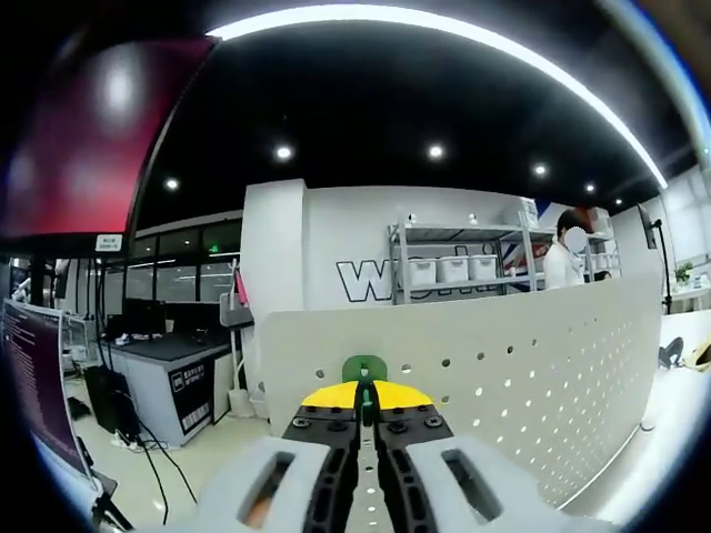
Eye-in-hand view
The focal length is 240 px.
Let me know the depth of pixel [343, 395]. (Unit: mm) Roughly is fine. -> 92
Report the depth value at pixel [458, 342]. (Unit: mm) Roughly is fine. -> 134
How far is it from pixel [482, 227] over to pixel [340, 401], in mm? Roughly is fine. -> 2544
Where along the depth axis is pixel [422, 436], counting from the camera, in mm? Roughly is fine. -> 57
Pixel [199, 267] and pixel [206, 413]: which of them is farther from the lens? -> pixel [199, 267]
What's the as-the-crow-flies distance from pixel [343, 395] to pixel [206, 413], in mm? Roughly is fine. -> 2267
